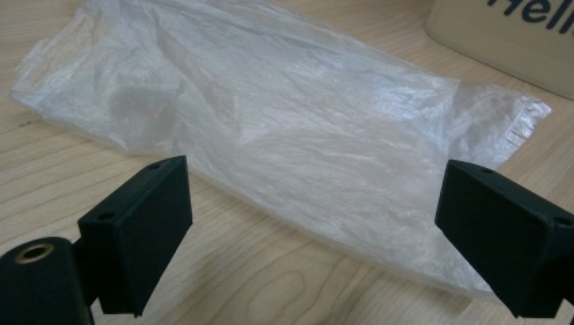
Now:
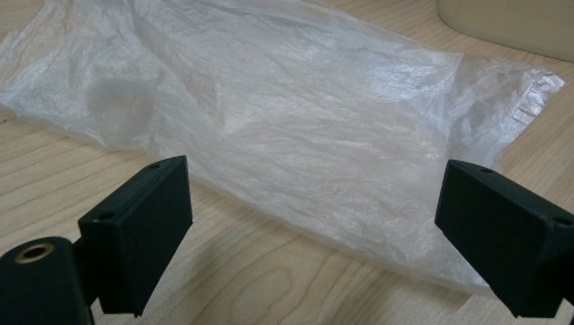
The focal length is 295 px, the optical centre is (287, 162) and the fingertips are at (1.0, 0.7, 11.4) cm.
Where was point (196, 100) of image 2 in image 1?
[214, 111]
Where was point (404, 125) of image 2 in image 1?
[406, 142]
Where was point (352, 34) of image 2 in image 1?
[359, 57]
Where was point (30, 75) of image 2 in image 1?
[57, 80]
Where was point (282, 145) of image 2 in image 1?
[295, 156]
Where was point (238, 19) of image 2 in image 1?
[255, 38]
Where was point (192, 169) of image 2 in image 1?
[213, 175]
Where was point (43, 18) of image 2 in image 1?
[73, 27]
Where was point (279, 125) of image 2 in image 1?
[292, 137]
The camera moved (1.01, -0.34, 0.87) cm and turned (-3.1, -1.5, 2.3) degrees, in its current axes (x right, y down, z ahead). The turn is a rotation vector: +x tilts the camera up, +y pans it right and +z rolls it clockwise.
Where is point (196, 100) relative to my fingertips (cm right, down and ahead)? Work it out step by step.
Same point in image 1: (214, 111)
Lens distortion: small
Corrected for the turn = (214, 111) rotated by (3.1, 1.5, -2.3) degrees = (219, 98)
Parallax in x = 219 - 196 = 23 px
Pixels from centre = 219 - 287 = -68 px
Depth = (focal length · move right - pixels from centre · move ahead) / parallax = (295 · 1.01 - (-68) · 0.87) / 23 = (297.95 - (-59.16)) / 23 = 357.11 / 23 = 15.5 cm
Right of the camera = (x - centre x) · depth / focal length = (196 - 287) · 15.5 / 295 = -4.8 cm
Down from the camera = (y - centre y) · depth / focal length = (100 - 162) · 15.5 / 295 = -3.3 cm
From the fingertips = (right, down, depth) - fingertips = (-4.8, -3.3, 15.5) - (1.0, 0.7, 11.4) = (-5.8, -4.0, 4.1) cm
Between the fingers? no
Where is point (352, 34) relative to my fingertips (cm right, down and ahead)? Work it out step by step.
Same point in image 1: (359, 57)
Lens distortion: small
Corrected for the turn = (359, 57) rotated by (3.1, 1.5, -2.3) degrees = (364, 35)
Parallax in x = 364 - 352 = 12 px
Pixels from centre = 364 - 287 = 77 px
Depth = (focal length · move right - pixels from centre · move ahead) / parallax = (295 · 1.01 - 77 · 0.87) / 12 = (297.95 - 66.99) / 12 = 230.96 / 12 = 19.2 cm
Right of the camera = (x - centre x) · depth / focal length = (352 - 287) · 19.2 / 295 = 4.2 cm
Down from the camera = (y - centre y) · depth / focal length = (34 - 162) · 19.2 / 295 = -8.3 cm
From the fingertips = (right, down, depth) - fingertips = (4.2, -8.3, 19.2) - (1.0, 0.7, 11.4) = (3.2, -9.0, 7.8) cm
Between the fingers? no
